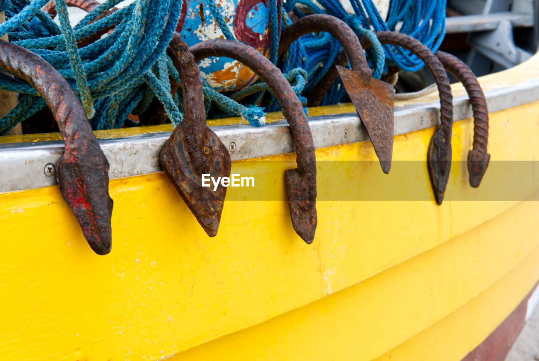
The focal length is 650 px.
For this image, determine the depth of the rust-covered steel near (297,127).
Its depth is about 86.1 cm.
